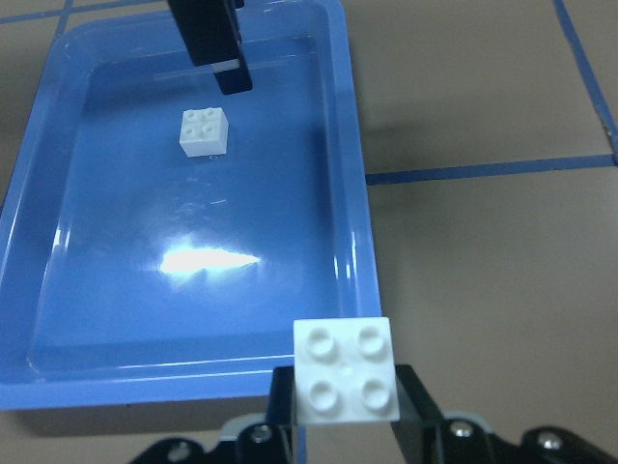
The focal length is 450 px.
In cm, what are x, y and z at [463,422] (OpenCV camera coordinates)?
(3.9, 4.9, 11.6)

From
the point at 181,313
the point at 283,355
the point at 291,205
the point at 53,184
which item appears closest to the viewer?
the point at 283,355

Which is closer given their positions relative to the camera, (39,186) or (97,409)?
(97,409)

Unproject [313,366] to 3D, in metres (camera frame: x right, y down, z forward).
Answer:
(0.001, 0.041, 0.138)

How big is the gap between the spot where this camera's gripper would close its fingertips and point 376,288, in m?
0.11

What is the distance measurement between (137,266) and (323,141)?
0.17 meters

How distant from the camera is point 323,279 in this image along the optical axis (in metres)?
0.31

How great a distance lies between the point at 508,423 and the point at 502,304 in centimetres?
7.1

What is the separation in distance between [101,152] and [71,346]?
16.4 cm

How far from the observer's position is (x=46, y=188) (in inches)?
13.99

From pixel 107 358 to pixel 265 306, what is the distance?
112mm

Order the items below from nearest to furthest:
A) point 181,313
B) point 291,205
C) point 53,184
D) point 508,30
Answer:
point 181,313 → point 291,205 → point 53,184 → point 508,30

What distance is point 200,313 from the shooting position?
309 mm

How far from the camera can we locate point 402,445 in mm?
145

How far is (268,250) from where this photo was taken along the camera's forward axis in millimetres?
322

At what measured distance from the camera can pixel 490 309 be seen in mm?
286

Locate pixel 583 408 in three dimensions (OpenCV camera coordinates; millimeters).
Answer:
(156, 101, 255)

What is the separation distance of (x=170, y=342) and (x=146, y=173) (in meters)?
0.14

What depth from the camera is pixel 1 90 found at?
437mm

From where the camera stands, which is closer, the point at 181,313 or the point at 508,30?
the point at 181,313

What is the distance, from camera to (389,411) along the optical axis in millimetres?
135

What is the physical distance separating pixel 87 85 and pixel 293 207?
0.24 m

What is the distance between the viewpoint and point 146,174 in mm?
366

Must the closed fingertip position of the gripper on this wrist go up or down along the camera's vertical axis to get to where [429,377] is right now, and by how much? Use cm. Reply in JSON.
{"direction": "down", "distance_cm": 3.1}

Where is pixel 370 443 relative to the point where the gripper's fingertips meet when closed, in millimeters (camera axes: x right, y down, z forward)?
(23, 66, 102)

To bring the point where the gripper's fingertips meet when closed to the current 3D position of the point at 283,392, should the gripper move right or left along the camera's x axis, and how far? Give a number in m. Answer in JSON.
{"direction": "left", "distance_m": 0.020}

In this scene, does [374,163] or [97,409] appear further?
[374,163]
